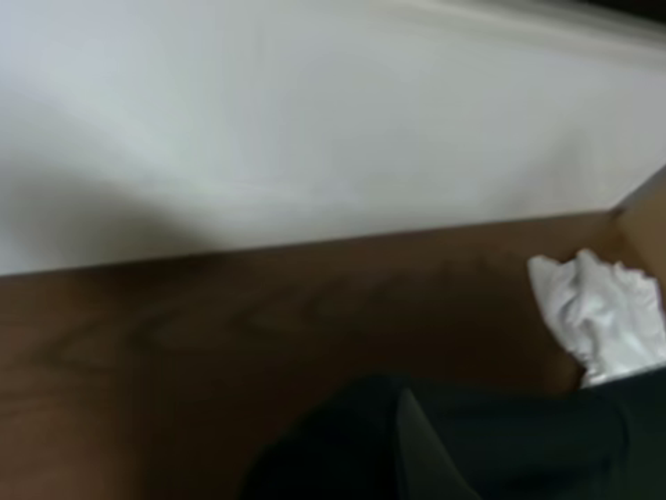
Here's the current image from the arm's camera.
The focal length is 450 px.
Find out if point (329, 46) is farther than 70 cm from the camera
no
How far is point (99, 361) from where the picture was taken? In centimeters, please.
~49.4 cm
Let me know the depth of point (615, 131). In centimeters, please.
~69.4 cm
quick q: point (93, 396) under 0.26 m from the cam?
no
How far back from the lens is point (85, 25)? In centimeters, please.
~32.7 cm
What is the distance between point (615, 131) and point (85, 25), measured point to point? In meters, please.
~0.732 m
